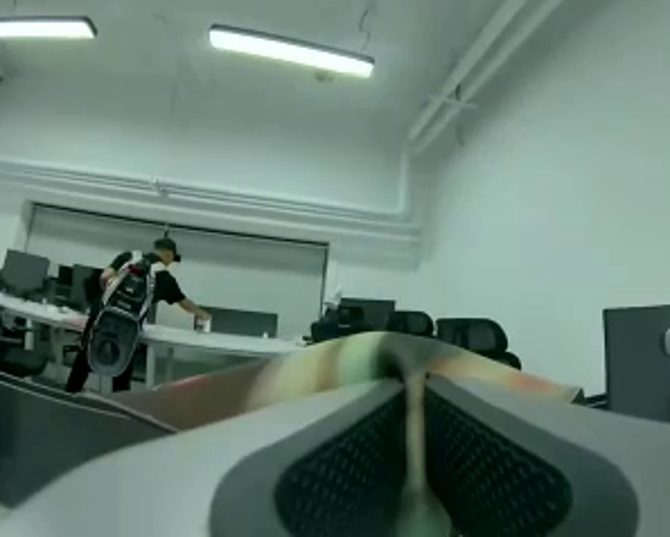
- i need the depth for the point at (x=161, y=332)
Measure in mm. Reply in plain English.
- The point at (x=161, y=332) is at a depth of 3102mm.
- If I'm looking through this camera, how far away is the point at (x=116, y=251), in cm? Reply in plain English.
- Relative to the camera, the point at (x=116, y=251) sits at a depth of 363.3cm.
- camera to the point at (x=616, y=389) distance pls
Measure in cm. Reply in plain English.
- Looking through the camera, the point at (x=616, y=389) is about 47.3cm away.
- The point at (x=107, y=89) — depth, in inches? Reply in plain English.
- The camera is separated from the point at (x=107, y=89) by 133.0in.
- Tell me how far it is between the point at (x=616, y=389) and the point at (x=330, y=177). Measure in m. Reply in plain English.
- The distance from the point at (x=616, y=389) to the point at (x=330, y=177) is 3.389m.
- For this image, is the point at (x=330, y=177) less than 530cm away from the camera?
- Yes
